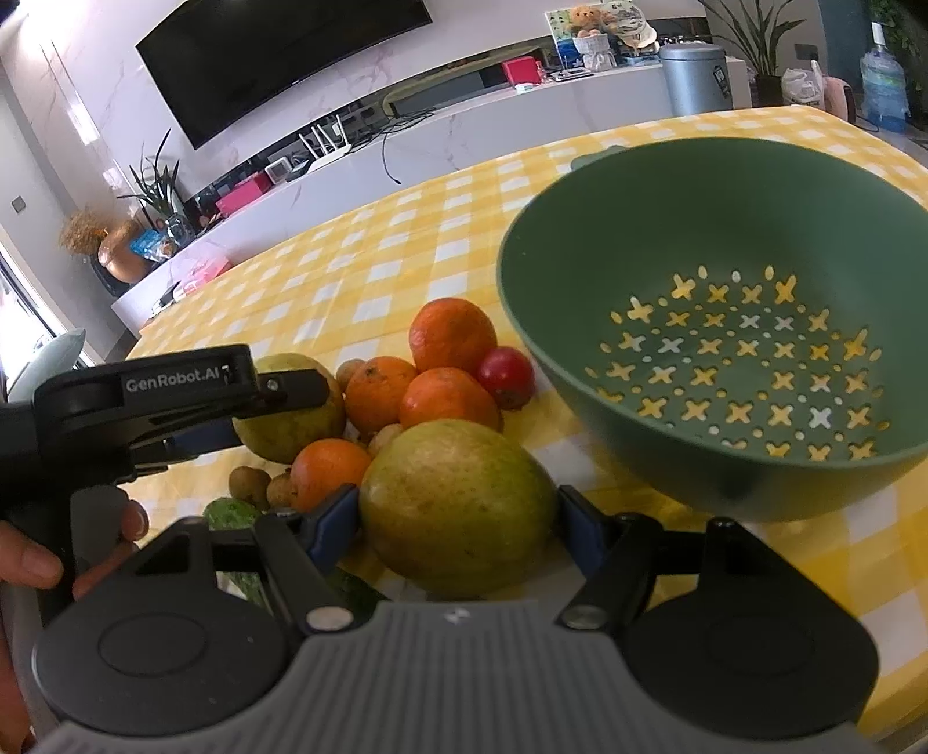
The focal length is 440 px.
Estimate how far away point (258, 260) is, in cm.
57.2
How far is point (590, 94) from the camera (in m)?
1.31
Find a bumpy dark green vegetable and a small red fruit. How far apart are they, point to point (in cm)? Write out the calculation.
Bumpy dark green vegetable: at (229, 514), depth ≈ 18.6 cm
Small red fruit: at (506, 376), depth ≈ 20.2 cm
Gap across the image ≈ 15.0 cm
Depth gap = 20.2 - 18.6 = 1.6 cm
Total distance = √(gap across the image² + depth gap²) = √(15.0² + 1.6²) = 15.1 cm
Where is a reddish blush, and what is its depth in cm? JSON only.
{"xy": [459, 508], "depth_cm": 11.2}
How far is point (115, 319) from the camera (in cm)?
215.0
